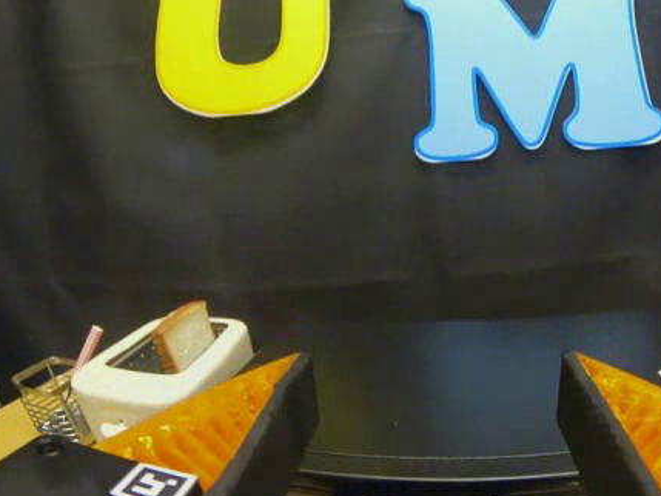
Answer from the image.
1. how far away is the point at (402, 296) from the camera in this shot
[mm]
688 millimeters
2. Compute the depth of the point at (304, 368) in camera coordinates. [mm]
152 millimeters
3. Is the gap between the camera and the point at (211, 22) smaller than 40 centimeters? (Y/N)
N
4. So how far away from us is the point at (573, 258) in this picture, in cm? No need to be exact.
63 centimeters
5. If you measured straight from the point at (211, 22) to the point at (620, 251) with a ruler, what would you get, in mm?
718 millimeters
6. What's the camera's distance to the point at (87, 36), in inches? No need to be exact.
29 inches
